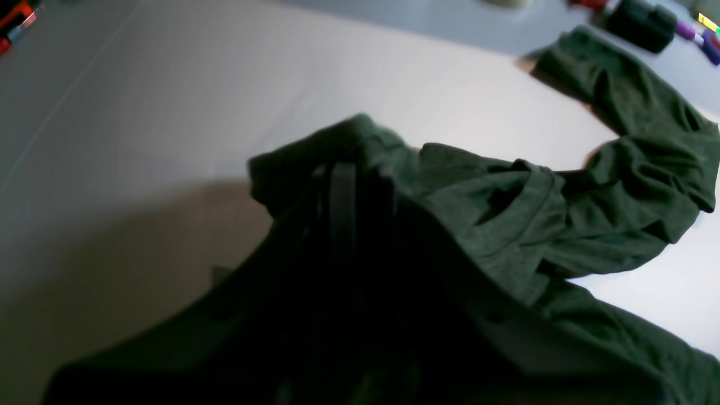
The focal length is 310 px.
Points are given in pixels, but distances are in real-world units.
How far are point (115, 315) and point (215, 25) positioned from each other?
29.7 cm

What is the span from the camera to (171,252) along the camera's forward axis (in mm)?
239

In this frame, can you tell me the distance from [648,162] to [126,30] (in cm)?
53.3

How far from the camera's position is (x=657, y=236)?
0.816ft

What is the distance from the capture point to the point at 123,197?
25.1 centimetres

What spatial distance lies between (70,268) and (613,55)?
552 millimetres

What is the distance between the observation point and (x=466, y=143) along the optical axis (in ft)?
0.974

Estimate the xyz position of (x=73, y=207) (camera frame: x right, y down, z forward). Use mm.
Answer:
(-230, 3, 244)

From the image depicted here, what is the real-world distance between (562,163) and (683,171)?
0.343ft

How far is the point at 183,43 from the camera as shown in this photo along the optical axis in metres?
0.319

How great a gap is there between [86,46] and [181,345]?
40.2 cm

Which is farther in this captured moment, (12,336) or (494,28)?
(494,28)

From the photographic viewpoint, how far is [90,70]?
296 millimetres

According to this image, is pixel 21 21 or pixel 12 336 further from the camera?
pixel 21 21

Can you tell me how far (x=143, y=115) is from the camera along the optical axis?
0.282m

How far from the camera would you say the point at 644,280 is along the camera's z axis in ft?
0.820

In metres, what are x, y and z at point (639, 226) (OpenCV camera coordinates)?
(0.214, 0.018, 0.234)

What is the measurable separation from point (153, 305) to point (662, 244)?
400 mm

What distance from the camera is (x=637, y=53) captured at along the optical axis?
0.365 m

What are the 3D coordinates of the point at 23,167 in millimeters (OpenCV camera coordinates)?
(-282, -30, 253)
